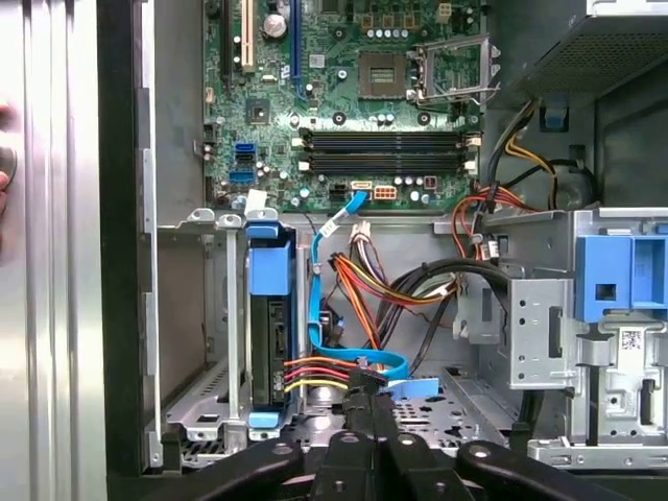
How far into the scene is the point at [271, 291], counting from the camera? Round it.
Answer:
23 cm
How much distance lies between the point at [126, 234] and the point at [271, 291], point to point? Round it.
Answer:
8 cm
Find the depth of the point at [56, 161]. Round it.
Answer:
39 cm
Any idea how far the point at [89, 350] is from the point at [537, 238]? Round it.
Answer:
40 cm
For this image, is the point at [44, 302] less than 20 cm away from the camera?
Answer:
no
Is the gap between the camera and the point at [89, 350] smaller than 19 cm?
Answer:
no
